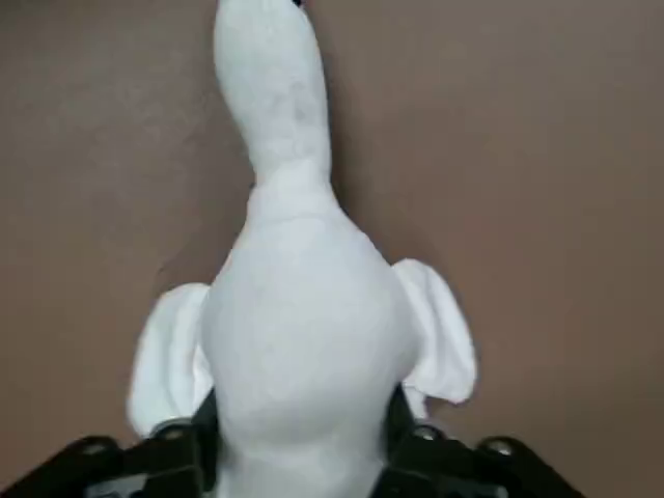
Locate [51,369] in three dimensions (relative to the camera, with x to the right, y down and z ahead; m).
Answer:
(-0.142, 0.060, 0.200)

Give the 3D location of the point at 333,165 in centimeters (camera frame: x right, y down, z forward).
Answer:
(0.0, -4.3, 20.4)

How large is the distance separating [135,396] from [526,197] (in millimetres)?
202

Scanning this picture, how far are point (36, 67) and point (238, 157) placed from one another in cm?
11.1

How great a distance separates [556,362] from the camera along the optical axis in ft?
0.673

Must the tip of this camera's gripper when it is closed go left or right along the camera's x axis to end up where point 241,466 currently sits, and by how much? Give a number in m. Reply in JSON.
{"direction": "left", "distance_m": 0.019}

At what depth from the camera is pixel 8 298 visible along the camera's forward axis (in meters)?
0.200

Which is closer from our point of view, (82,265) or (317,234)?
(317,234)

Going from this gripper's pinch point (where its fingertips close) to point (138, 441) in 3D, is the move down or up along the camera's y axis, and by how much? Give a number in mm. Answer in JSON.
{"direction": "down", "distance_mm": 41}

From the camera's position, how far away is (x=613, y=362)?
0.675ft

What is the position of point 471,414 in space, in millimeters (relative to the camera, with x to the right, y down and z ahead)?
(71, 84, 204)

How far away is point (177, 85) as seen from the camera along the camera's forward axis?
0.665ft

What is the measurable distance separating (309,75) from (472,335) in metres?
0.146

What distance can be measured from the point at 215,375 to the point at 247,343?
16mm

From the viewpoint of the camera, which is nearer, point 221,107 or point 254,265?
point 254,265

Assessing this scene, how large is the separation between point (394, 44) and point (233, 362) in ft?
0.577

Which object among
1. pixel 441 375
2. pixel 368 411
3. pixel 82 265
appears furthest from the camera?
pixel 82 265

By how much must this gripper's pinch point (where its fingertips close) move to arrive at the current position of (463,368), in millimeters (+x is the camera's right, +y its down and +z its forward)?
(60, -8, 2)

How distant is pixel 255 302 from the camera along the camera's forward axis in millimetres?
120

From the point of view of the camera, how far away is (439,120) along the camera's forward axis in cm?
20.6

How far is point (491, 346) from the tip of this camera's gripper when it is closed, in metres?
0.102

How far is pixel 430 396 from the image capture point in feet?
0.495

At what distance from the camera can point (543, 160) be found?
20.7 cm

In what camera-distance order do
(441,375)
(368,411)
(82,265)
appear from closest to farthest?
1. (368,411)
2. (441,375)
3. (82,265)

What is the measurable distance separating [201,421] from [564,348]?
0.595ft

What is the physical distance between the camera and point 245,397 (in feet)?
0.367

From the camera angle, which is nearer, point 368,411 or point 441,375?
point 368,411
